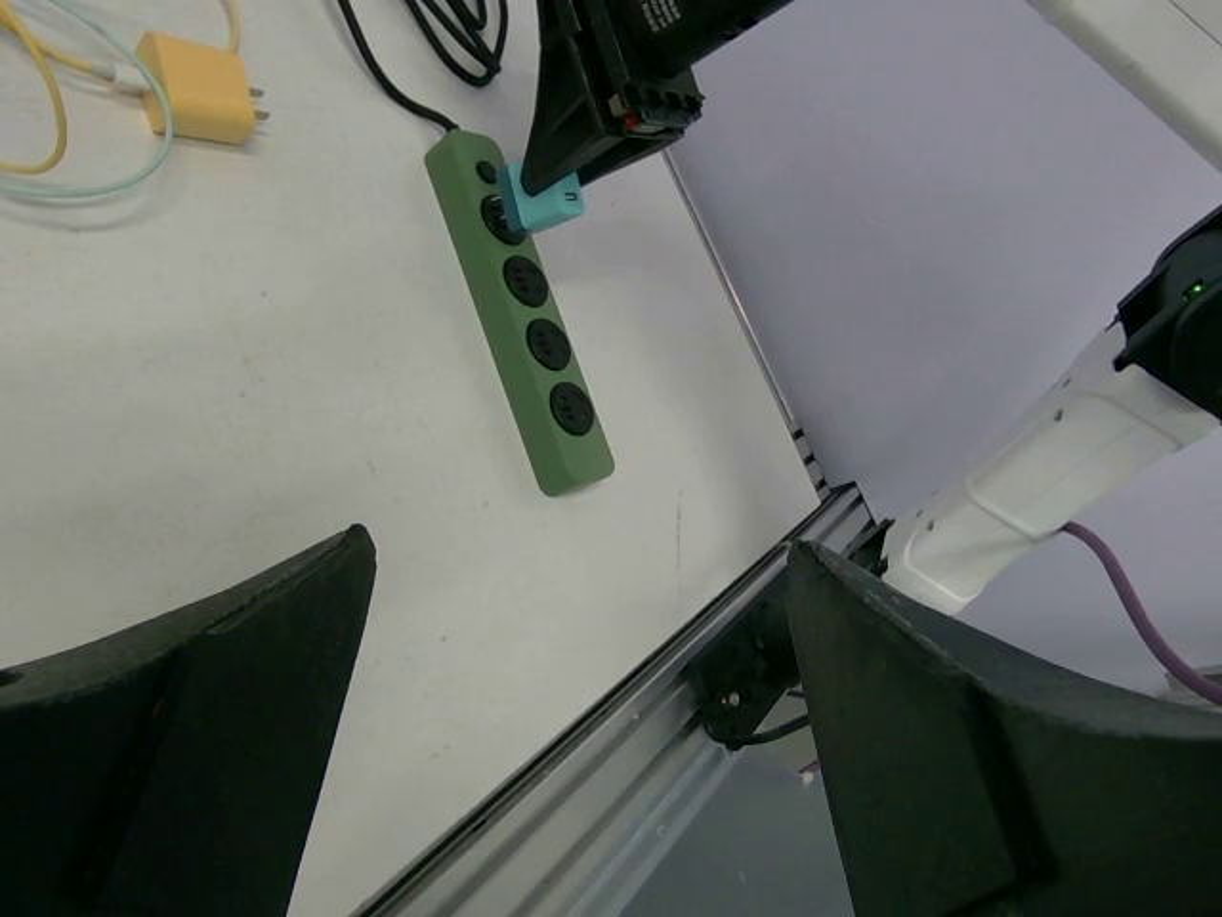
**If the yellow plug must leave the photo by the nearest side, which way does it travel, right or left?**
Left.

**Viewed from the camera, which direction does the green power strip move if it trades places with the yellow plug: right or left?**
Left.

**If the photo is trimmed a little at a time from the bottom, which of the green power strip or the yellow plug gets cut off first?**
The green power strip.

